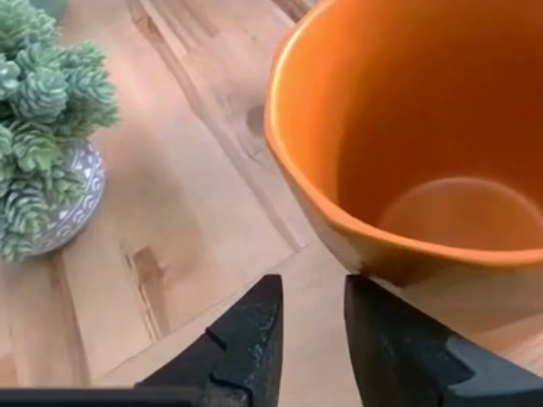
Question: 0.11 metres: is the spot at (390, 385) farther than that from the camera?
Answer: No.

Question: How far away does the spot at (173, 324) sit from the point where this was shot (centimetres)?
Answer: It's about 24.3 centimetres away.

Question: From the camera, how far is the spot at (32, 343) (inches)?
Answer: Its depth is about 10.5 inches.

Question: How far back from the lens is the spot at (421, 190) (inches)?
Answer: Its depth is about 6.6 inches.

